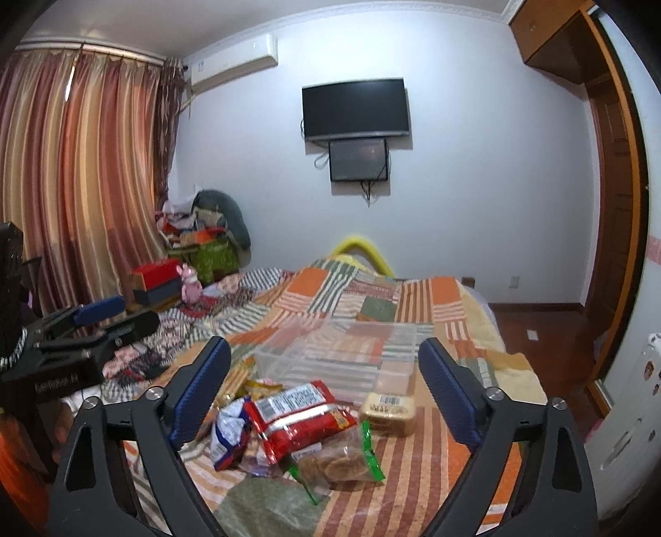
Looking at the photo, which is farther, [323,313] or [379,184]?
[379,184]

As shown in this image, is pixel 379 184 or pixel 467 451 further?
pixel 379 184

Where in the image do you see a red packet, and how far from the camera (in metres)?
[298, 417], 0.265 metres

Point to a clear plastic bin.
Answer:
(343,358)

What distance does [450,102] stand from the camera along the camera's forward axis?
51.21 inches

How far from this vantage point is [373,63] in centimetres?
134.1

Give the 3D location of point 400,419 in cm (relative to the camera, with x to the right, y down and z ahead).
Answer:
(9.7, 18.2, 27.5)

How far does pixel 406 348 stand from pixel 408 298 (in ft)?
1.222

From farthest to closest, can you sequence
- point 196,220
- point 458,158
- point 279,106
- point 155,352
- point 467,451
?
point 196,220 > point 279,106 > point 458,158 > point 155,352 > point 467,451

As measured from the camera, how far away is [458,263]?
166.4 centimetres

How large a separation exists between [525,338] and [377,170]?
1.512 meters

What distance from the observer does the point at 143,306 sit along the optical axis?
106.1 cm

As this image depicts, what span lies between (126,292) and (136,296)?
591mm

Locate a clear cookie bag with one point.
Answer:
[343, 458]

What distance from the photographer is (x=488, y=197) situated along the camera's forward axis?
1.449 meters

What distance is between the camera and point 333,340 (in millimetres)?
554

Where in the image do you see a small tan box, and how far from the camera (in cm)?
(388, 406), 29.9 cm

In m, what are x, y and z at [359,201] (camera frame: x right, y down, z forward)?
(0.249, -0.508, 1.721)

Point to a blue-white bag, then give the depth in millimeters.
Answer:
(229, 431), 259 millimeters

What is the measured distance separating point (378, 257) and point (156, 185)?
199.6 cm

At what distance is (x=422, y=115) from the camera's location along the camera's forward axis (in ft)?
4.580

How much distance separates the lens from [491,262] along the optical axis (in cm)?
158.5
